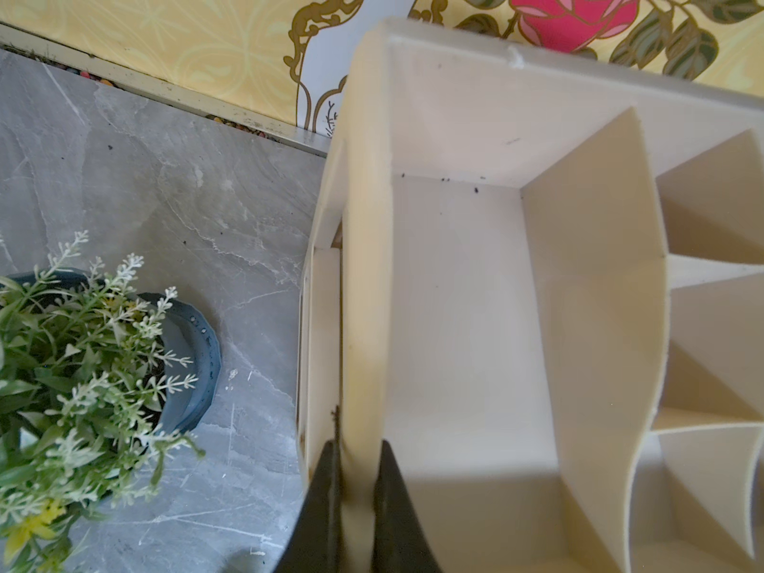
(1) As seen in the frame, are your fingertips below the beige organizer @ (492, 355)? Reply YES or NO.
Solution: YES.
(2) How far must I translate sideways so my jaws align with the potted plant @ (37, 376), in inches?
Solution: 5.7 in to the left, approximately.
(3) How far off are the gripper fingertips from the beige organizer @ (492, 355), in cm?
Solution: About 9.6 cm from the beige organizer @ (492, 355).
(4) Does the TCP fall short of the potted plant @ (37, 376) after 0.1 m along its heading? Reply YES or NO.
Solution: NO
